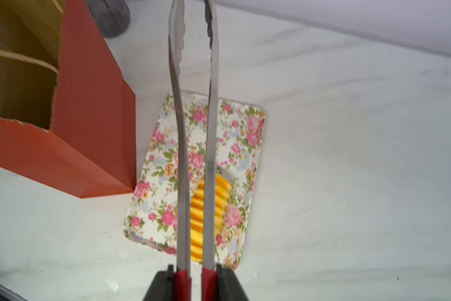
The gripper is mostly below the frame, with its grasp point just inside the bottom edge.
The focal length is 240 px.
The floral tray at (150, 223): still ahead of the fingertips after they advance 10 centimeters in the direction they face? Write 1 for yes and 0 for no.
1
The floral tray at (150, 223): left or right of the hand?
left
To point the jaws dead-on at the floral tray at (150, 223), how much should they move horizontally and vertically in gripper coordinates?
left 8.0 centimeters and down 22.7 centimeters
